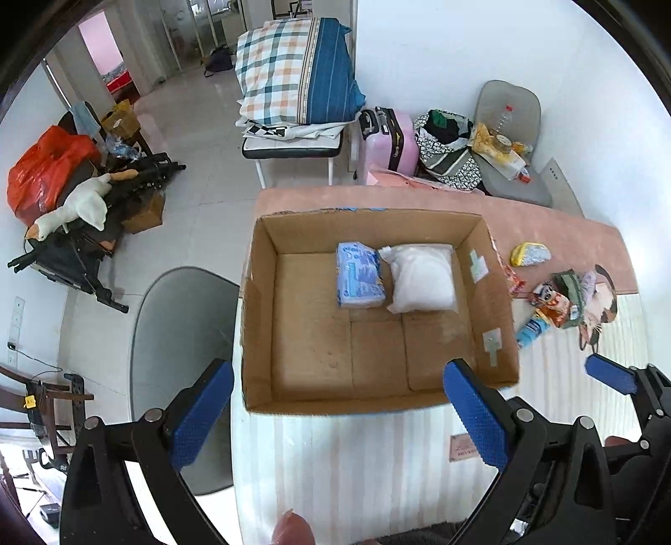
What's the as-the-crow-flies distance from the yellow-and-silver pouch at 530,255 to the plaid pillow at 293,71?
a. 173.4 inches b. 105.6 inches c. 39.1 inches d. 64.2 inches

c

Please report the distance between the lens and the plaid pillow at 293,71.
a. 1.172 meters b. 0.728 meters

b

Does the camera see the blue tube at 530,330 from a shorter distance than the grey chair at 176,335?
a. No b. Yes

a

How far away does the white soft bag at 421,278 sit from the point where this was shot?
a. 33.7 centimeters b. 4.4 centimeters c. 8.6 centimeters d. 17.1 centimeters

a

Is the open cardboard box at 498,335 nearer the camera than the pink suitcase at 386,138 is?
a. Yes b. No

a

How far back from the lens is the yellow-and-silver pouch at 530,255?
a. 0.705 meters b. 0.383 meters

b

